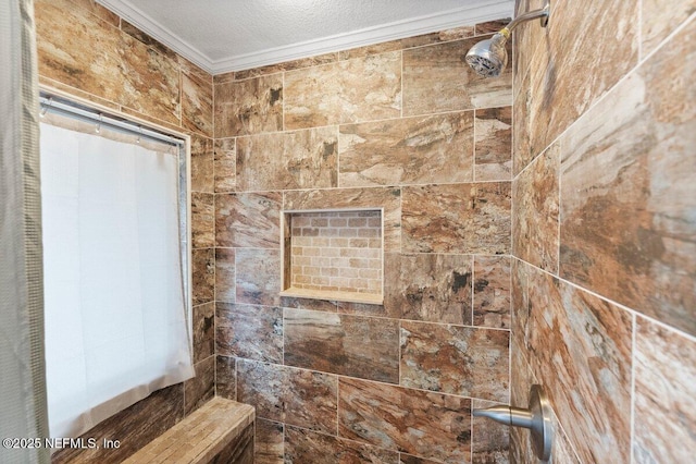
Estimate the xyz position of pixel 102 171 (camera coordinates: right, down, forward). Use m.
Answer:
(-1.05, -0.26, 1.18)

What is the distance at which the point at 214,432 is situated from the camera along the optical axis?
1426mm

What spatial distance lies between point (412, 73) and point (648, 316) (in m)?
1.35

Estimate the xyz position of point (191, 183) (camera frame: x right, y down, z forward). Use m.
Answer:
(-0.89, -0.28, 1.58)

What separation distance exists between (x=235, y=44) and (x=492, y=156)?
1.47m

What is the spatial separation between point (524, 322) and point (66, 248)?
5.63 feet

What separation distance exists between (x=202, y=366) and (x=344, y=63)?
6.22 ft

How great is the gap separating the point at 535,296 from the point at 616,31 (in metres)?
0.66

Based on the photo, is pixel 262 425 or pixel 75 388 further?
pixel 262 425

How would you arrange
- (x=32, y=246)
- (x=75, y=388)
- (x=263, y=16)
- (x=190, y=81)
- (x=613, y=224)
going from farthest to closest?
(x=190, y=81), (x=263, y=16), (x=75, y=388), (x=32, y=246), (x=613, y=224)

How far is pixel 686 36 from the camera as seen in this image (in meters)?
0.27

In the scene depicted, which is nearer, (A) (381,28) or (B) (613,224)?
(B) (613,224)

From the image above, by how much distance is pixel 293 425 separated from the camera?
156 cm

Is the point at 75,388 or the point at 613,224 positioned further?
the point at 75,388

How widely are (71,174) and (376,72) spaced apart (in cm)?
140

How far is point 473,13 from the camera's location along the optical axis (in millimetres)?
1245

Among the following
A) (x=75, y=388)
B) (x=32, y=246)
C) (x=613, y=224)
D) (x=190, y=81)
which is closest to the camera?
(x=613, y=224)

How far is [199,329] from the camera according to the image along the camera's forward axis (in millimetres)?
1619

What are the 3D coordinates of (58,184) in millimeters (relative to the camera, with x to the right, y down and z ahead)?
(-1093, -178, 1040)

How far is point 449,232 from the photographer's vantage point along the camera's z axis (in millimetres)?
1312

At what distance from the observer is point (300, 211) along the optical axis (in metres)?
1.58

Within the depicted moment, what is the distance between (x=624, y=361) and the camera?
0.38 meters

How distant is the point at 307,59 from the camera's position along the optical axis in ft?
4.99
